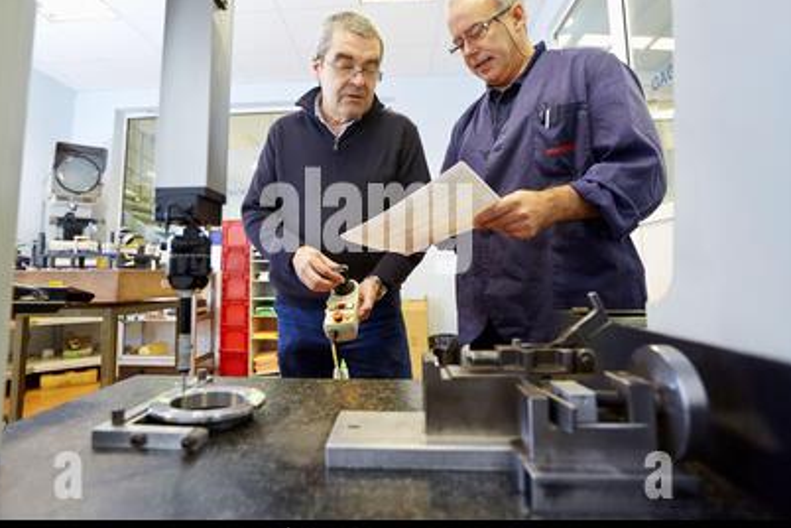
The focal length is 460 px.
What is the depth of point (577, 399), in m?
0.36
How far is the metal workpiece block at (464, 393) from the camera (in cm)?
42.6
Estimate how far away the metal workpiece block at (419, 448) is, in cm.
40.9
